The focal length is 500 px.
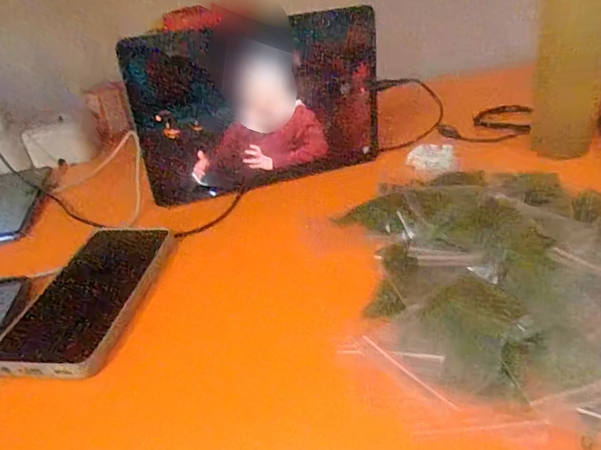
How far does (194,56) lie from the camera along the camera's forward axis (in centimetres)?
43.7

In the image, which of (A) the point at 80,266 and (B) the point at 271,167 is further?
(B) the point at 271,167

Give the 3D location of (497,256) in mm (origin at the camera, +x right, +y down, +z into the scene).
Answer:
(129, 21, 327)

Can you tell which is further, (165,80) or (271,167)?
(271,167)

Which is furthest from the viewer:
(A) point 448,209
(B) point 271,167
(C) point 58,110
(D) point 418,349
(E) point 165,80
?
(C) point 58,110

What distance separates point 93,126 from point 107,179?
121 millimetres

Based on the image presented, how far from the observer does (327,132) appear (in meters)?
0.504

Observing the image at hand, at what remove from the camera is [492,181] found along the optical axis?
0.430 meters

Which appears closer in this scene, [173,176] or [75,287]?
[75,287]

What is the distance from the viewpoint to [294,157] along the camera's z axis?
50.5 centimetres

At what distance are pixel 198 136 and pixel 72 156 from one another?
0.800 ft

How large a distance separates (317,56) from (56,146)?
0.347 metres

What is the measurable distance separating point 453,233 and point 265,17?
24.8 cm

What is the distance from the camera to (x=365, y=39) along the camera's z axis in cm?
48.1

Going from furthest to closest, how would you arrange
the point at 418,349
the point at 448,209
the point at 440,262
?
the point at 448,209 → the point at 440,262 → the point at 418,349

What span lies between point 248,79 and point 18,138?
1.013ft

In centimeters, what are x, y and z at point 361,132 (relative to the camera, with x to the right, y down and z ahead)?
(6.3, -9.5, 52.0)

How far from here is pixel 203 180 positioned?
1.588 feet

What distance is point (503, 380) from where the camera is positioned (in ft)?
0.877

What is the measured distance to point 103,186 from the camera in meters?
0.546

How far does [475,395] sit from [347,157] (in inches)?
11.98

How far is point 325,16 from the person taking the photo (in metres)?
0.458

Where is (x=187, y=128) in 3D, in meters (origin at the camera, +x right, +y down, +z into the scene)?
(-0.103, -0.088, 0.459)
